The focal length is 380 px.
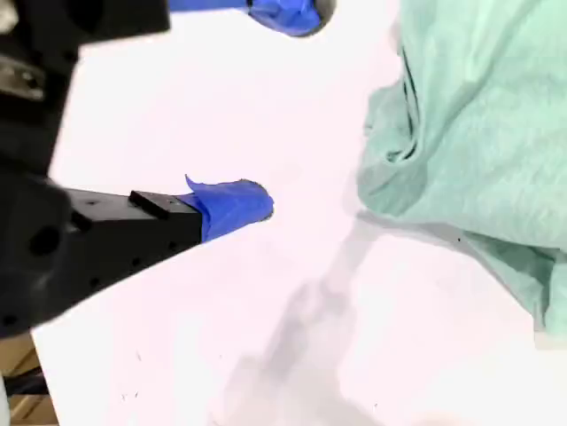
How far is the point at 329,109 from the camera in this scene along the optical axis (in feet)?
0.804

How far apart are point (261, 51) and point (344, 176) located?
0.479 ft

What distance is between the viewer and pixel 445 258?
180mm

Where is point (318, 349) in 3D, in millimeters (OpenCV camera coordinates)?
(8, 85, 206)

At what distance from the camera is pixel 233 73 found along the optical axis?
0.315 metres

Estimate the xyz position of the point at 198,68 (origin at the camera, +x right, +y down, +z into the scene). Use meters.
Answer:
(-0.094, -0.136, 0.349)

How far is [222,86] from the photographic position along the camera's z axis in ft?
1.047

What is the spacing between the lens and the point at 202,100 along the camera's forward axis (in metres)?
0.332

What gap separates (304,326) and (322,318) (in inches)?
0.52

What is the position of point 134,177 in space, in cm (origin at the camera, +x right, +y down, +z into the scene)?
(-16.1, -2.9, 36.7)

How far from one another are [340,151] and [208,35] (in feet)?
0.692

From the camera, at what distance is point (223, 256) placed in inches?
10.48

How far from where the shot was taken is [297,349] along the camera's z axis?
214mm

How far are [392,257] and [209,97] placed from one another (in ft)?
0.736

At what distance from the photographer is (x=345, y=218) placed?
0.217 metres

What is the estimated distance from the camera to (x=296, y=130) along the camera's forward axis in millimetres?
257

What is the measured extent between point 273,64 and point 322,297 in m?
0.192
